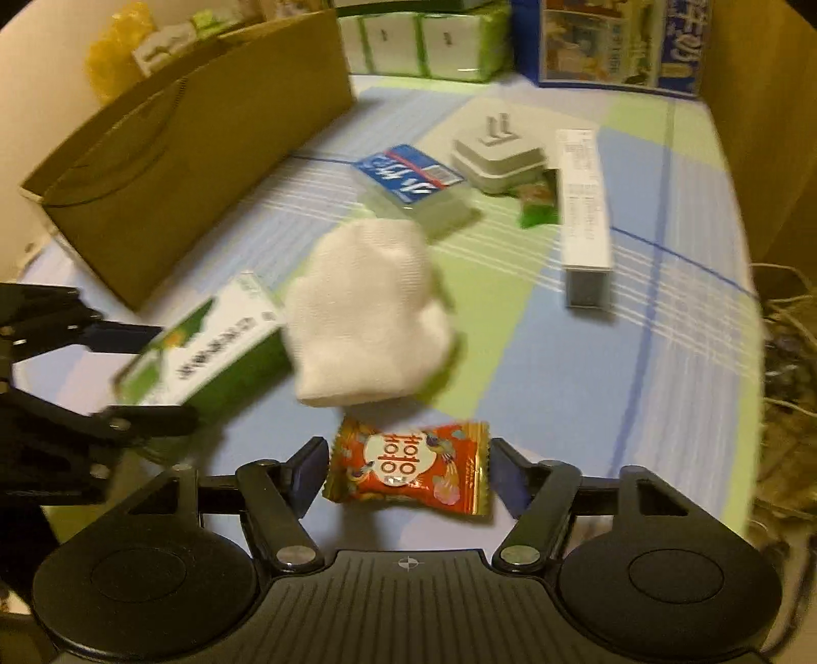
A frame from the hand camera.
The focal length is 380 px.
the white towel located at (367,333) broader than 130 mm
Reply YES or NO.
NO

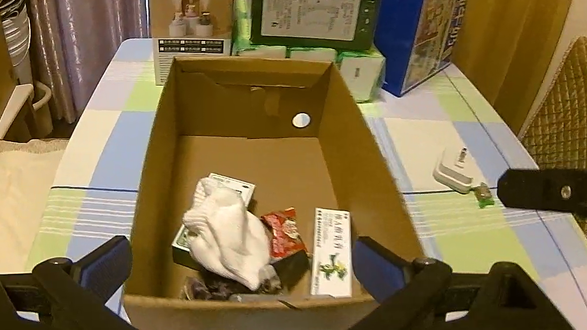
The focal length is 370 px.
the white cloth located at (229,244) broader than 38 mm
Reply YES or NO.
YES

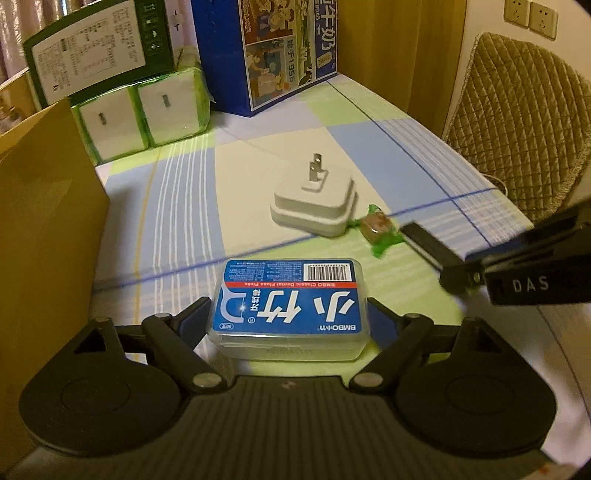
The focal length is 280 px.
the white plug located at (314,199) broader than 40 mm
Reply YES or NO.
YES

